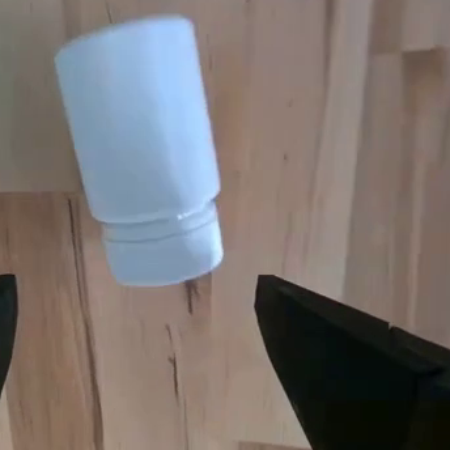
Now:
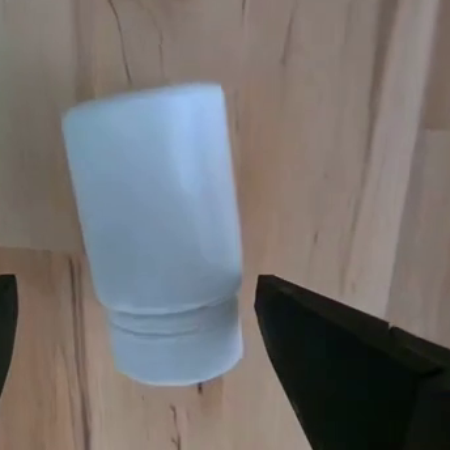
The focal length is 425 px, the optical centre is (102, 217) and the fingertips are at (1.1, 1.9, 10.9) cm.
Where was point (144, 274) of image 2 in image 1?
[132, 186]
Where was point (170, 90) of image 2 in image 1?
[147, 22]
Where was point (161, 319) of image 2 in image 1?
[150, 225]
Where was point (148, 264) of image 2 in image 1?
[135, 178]
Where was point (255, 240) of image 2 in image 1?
[230, 163]
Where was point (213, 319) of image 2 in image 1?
[195, 221]
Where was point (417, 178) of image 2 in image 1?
[370, 99]
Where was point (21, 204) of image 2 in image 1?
[21, 151]
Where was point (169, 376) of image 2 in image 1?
[160, 276]
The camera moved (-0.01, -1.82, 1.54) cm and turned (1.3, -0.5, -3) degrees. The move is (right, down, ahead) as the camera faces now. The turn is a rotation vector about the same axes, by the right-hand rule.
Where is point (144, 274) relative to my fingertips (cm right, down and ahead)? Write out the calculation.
Match in image 1: (132, 186)
Lens distortion: small
With the camera's turn undone = (132, 186) rotated by (-1.3, 0.5, 3) degrees = (137, 197)
Shift in y = 197 − 274 = -77 px
Pixels from centre = 197 − 217 = -20 px
Depth = (focal length × move down − pixels from centre × move ahead) / shift = (425 × (-1.82) − (-20) × 1.54) / (-77) = (-773.5 − (-30.8)) / (-77) = -742.7 / (-77) = 9.6 cm
Right of the camera = (x − centre x) × depth / focal length = (144 − 102) × 9.6 / 425 = 0.9 cm
Down from the camera = (y − centre y) × depth / focal length = (274 − 217) × 9.6 / 425 = 1.3 cm
Offset = (right, down, depth) − fingertips = (0.9, 1.3, 9.6) − (1.1, 1.9, 10.9) = (-0.2, -0.6, -1.3) cm
Between the fingers? yes
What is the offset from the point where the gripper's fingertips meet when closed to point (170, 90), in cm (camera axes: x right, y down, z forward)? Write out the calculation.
Match in image 1: (147, 22)
Lens distortion: small
With the camera's turn undone = (147, 22) rotated by (-1.3, 0.5, 3) degrees = (160, 36)
Shift in y = 36 − 90 = -54 px
Pixels from centre = 36 − 217 = -181 px
Depth = (focal length × move down − pixels from centre × move ahead) / shift = (425 × (-1.82) − (-181) × 1.54) / (-54) = (-773.5 − (-278.74)) / (-54) = -494.76 / (-54) = 9.2 cm
Right of the camera = (x − centre x) × depth / focal length = (170 − 102) × 9.2 / 425 = 1.5 cm
Down from the camera = (y − centre y) × depth / focal length = (90 − 217) × 9.2 / 425 = -2.7 cm
Offset = (right, down, depth) − fingertips = (1.5, -2.7, 9.2) − (1.1, 1.9, 10.9) = (0.4, -4.6, -1.7) cm
Between the fingers? no
